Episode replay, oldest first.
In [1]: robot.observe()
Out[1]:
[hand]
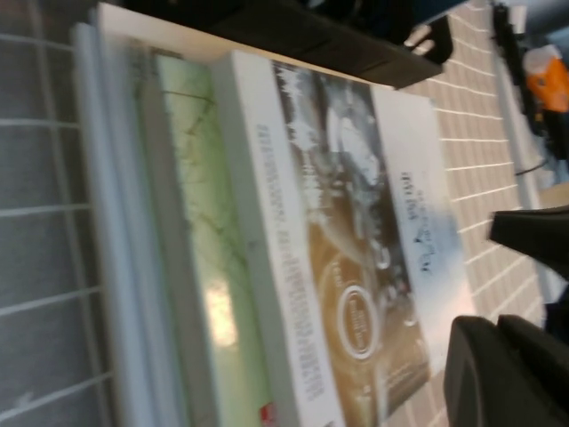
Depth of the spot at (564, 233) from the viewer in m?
about 0.412 m
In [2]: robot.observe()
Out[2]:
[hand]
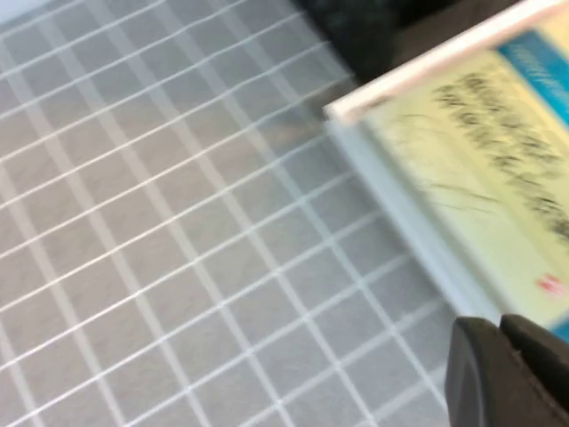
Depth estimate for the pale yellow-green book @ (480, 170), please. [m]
about 0.384 m
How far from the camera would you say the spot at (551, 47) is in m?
about 0.421 m
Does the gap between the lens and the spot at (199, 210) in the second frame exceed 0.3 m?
yes
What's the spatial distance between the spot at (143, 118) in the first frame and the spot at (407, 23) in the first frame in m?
about 0.258 m
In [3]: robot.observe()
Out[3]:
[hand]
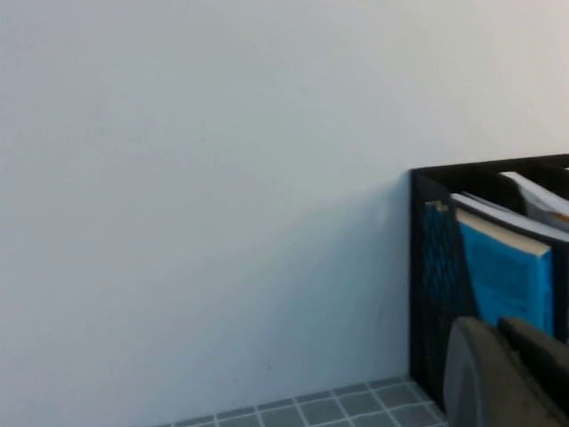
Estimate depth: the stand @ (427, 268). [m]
about 0.628 m
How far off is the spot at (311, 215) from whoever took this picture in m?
about 0.621 m
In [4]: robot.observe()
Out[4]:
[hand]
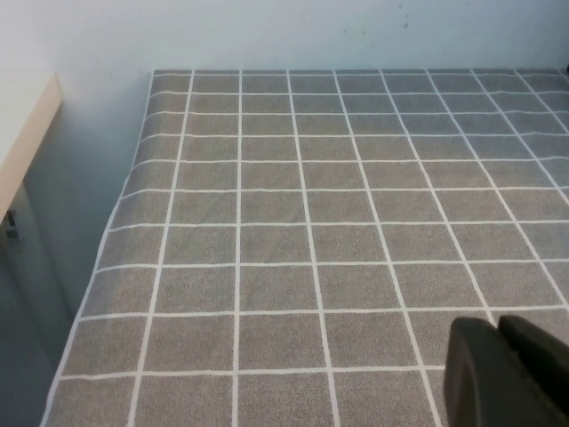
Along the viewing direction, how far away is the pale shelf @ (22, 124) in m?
about 0.491 m
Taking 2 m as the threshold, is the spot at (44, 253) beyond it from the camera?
no
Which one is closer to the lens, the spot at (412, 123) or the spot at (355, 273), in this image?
the spot at (355, 273)
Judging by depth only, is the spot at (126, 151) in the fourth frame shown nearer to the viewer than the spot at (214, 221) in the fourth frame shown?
no
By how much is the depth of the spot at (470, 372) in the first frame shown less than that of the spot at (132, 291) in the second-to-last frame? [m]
0.489 m
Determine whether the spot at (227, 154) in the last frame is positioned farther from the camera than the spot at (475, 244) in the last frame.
yes
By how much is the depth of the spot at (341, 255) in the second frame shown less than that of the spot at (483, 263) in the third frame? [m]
0.104 m
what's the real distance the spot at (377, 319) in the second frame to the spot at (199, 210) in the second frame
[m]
about 0.166 m
